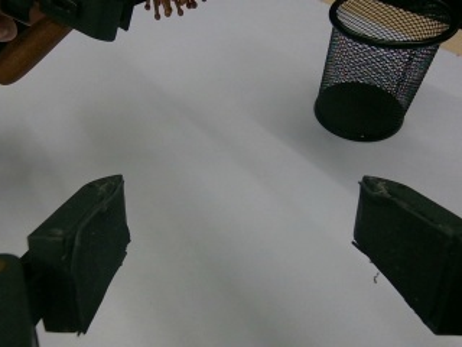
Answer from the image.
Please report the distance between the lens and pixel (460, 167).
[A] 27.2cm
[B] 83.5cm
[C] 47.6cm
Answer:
[A]
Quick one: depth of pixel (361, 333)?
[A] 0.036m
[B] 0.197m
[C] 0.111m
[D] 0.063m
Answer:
[B]
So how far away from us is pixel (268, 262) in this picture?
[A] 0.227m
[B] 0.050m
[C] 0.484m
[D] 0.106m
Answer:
[A]
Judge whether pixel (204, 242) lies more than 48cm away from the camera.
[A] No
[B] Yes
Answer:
[A]
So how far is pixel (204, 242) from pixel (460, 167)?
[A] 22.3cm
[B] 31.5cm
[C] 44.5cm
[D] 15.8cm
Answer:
[A]
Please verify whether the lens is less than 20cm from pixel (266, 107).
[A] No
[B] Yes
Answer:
[A]
